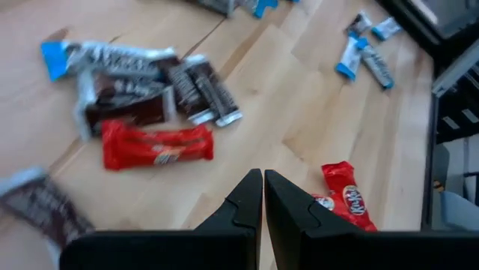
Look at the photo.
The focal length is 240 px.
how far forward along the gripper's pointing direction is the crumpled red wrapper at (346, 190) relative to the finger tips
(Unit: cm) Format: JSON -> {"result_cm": 12.4}
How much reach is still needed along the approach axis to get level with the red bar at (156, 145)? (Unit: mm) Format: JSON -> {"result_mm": 76}
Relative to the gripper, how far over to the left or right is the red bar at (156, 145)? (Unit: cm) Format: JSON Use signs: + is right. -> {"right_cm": -7.5}
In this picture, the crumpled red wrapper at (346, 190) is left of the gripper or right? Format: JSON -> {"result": "right"}
